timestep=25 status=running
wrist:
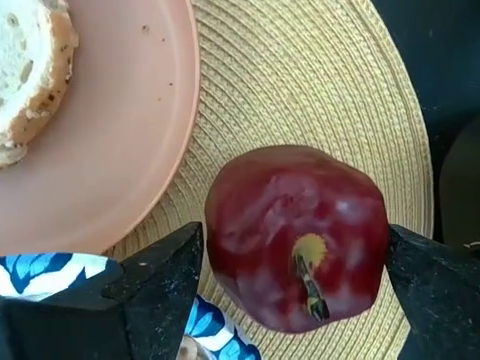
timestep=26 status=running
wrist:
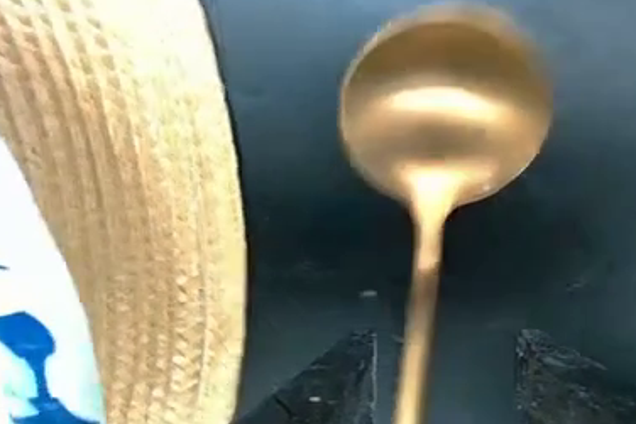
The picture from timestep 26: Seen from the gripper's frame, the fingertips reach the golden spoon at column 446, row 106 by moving 0.1 centimeters to the left, 4.5 centimeters up and 2.0 centimeters forward.
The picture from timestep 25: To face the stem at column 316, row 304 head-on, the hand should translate 0.3 centimeters to the right and 0.5 centimeters down.
